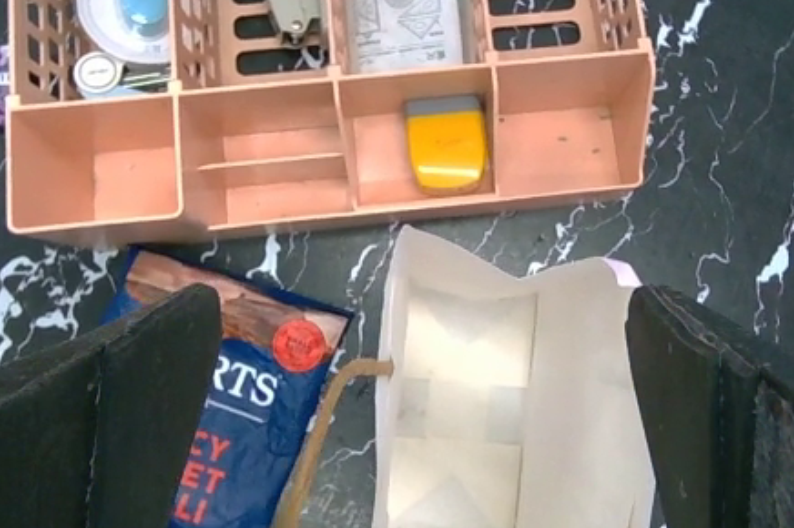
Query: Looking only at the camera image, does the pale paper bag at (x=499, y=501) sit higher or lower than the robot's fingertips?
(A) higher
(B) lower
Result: (B) lower
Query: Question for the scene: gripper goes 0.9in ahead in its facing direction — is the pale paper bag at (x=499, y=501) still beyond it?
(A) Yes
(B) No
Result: (A) Yes
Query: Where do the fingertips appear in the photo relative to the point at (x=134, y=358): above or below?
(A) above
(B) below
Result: (A) above
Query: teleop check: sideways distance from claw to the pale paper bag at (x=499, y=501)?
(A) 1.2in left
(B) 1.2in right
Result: (B) 1.2in right
